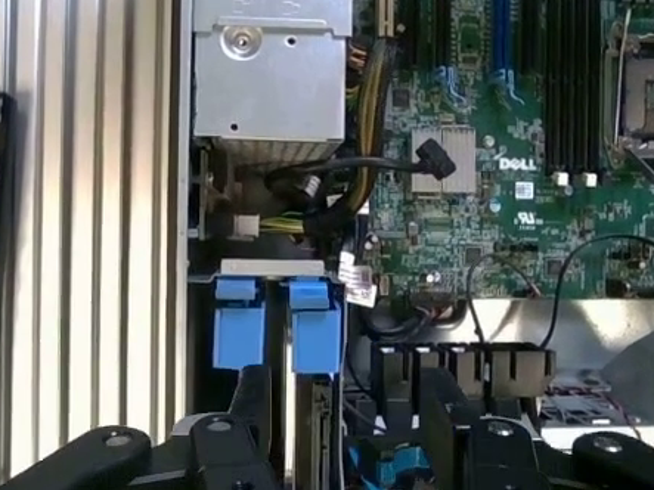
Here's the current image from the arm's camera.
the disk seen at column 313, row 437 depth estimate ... 26 cm
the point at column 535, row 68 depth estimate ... 40 cm
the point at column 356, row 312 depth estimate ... 40 cm
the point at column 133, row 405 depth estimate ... 40 cm
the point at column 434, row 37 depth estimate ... 40 cm
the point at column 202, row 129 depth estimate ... 24 cm
